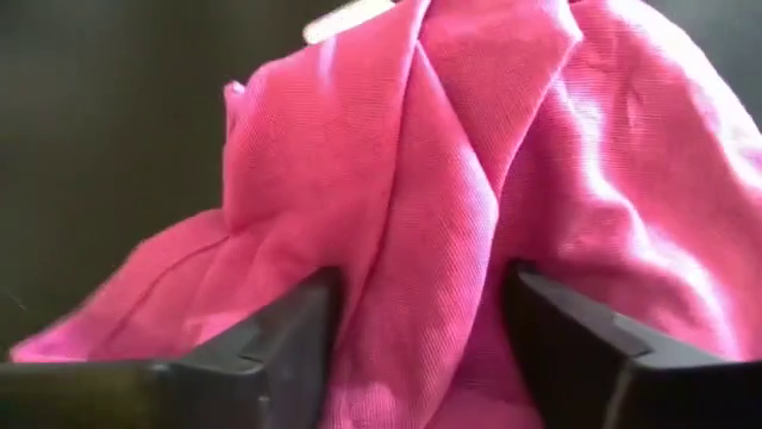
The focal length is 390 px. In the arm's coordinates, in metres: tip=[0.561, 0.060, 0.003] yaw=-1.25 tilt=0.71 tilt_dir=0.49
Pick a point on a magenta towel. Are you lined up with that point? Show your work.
Magenta towel: at (416, 334)
Where the gripper would land, going straight down: (425, 282)
Gap right in the image ≈ -0.002 m
Gap up in the image ≈ -0.015 m
Image right, in the arm's axes = (cos(yaw), sin(yaw)) = (cos(-1.25), sin(-1.25)) = (0.315, -0.949)
Image up, in the arm's axes = (-sin(yaw), cos(yaw)) = (0.949, 0.315)
Move = gap right × image right + gap up × image up = -0.002 × (0.315, -0.949) + (-0.015) × (0.949, 0.315) = (-0.015, -0.003) m
Target = tip + move = (0.561, 0.060) + (-0.015, -0.003) = (0.546, 0.057) m
Length of the move = √((-0.015)² + (-0.003)²) = 0.015 m
Lined up (within 0.02 m)? 0.015 < 0.02, so yes
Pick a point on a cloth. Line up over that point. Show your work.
Cloth: at (416, 179)
Where the gripper would land, going straight down: (425, 282)
Gap right in the image ≈ -0.001 m
Gap up in the image ≈ 0.019 m
Image right, in the arm's axes = (cos(yaw), sin(yaw)) = (cos(-1.25), sin(-1.25)) = (0.315, -0.949)
Image up, in the arm's axes = (-sin(yaw), cos(yaw)) = (0.949, 0.315)
Move = gap right × image right + gap up × image up = -0.001 × (0.315, -0.949) + 0.019 × (0.949, 0.315) = (0.018, 0.007) m
Target = tip + move = (0.561, 0.060) + (0.018, 0.007) = (0.579, 0.067) m
Length of the move = √(0.018² + 0.007²) = 0.019 m
Lined up to begin with (within 0.02 m)? 0.019 < 0.02, so yes
